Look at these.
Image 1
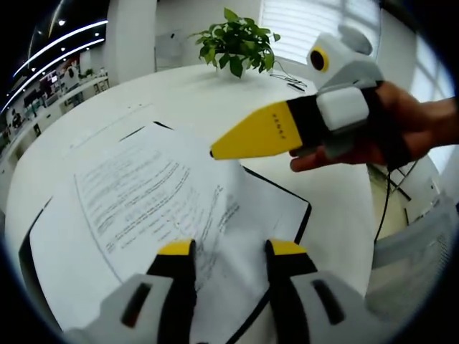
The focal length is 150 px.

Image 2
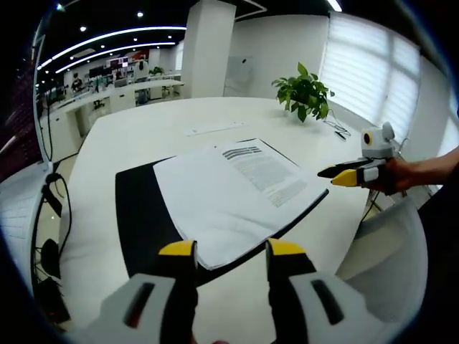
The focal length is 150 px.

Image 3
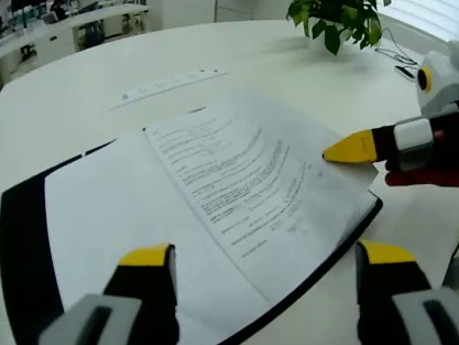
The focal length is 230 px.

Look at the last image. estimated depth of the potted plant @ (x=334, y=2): 21.3in
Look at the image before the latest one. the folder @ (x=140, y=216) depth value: 9.5in
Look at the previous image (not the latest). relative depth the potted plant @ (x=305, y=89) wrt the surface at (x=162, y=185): 17.3in
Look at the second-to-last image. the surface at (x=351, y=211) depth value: 12.1in
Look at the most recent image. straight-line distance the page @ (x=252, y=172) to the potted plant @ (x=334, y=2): 26.2in
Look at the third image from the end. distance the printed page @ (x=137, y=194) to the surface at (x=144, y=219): 1.4in
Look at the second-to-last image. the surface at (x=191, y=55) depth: 81.5in
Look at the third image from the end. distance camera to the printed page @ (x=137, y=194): 5.7in
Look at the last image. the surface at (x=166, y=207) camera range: 9.9in
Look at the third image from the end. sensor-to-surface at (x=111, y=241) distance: 4.1in
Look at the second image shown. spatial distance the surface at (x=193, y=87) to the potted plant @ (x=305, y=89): 90.6in
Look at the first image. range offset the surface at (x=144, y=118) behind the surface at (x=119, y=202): 6.0in
